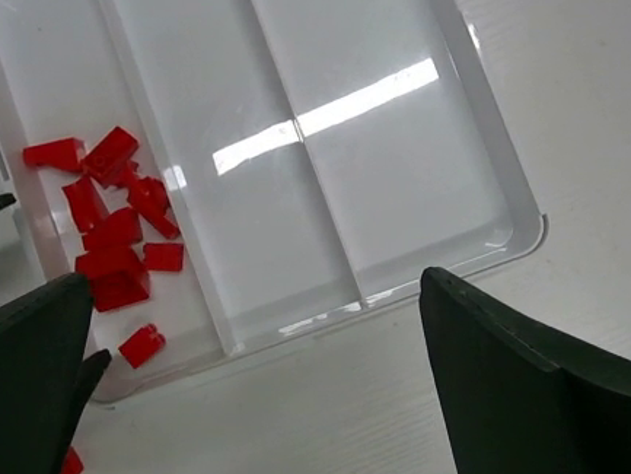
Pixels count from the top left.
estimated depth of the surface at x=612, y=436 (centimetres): 6.8
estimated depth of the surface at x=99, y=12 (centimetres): 33.4
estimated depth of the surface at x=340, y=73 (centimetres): 33.8
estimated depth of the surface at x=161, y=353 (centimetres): 34.0
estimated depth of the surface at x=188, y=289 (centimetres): 33.9
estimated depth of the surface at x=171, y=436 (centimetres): 35.3
